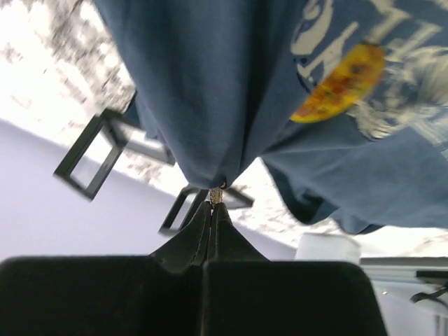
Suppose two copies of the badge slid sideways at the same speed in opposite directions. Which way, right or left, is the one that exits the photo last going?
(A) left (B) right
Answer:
(A) left
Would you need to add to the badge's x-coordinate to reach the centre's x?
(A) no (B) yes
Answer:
(A) no
